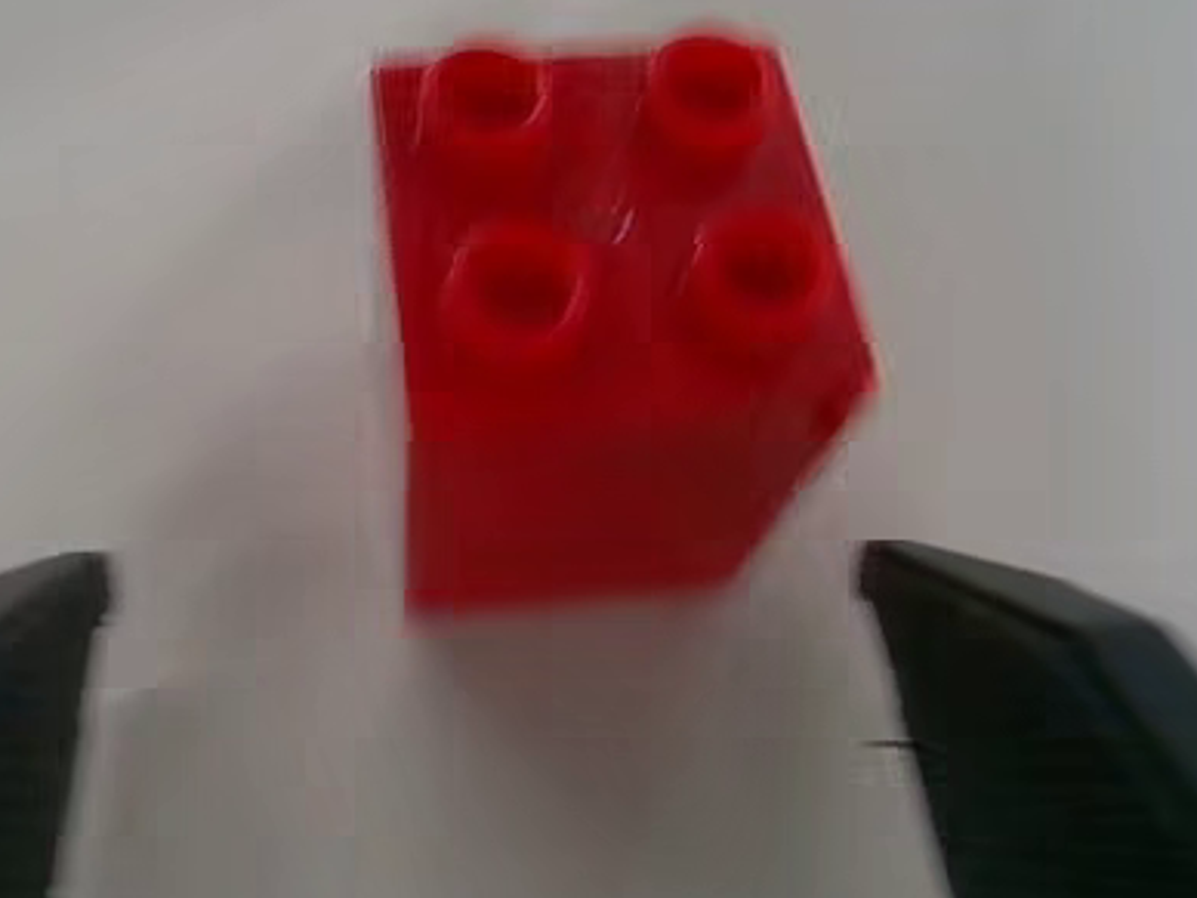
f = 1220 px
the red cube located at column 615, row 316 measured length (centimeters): 4.8
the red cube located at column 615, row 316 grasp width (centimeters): 3.2
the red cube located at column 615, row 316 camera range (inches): 3.5
